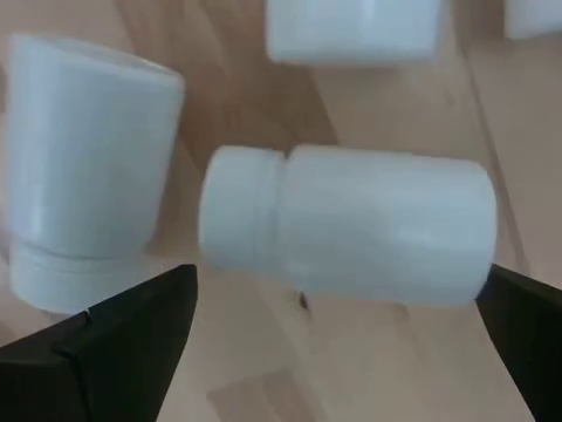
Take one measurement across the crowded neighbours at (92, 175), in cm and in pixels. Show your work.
Real span ~ 4.0 cm
Edge pixels: (7, 172), (165, 179)
Span in the image = sqrt((165 - 7)**2 + (179 - 172)**2) = 158 px
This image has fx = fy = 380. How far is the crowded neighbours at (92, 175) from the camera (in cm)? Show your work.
Depth = focal length * real span / span in the image = 380 * 4.0 / 158 = 9.6 cm
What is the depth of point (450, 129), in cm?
11.6
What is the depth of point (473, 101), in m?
0.113
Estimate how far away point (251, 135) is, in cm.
12.1
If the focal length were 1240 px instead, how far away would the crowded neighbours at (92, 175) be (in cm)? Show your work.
Depth = focal length * real span / span in the image = 1240 * 4.0 / 158 = 31.4 cm
